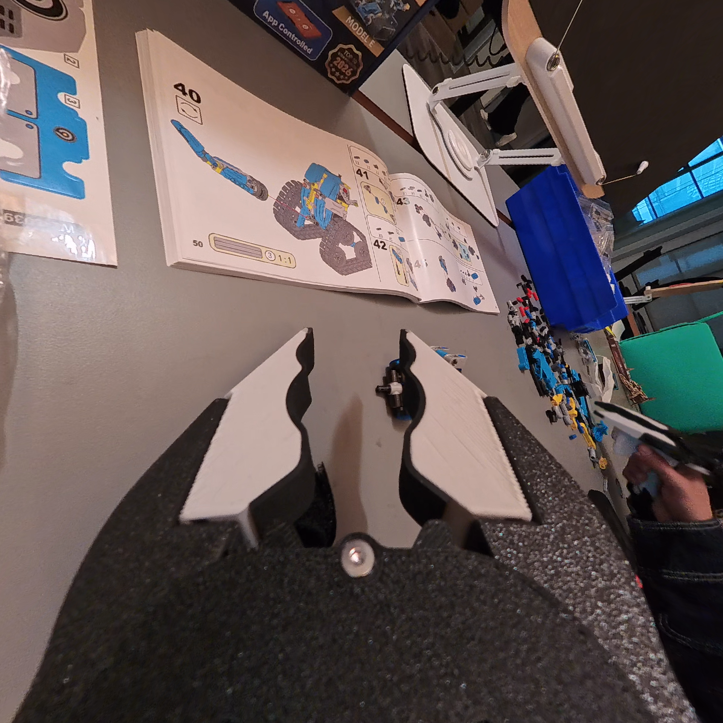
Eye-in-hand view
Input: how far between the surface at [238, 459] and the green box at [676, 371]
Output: approx. 1.604 metres
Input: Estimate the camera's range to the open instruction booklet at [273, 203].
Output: approx. 0.178 metres
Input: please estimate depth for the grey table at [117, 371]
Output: approx. 0.108 metres
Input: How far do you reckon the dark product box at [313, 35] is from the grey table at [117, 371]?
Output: approx. 0.280 metres
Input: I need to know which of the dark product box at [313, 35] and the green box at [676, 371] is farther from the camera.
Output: the green box
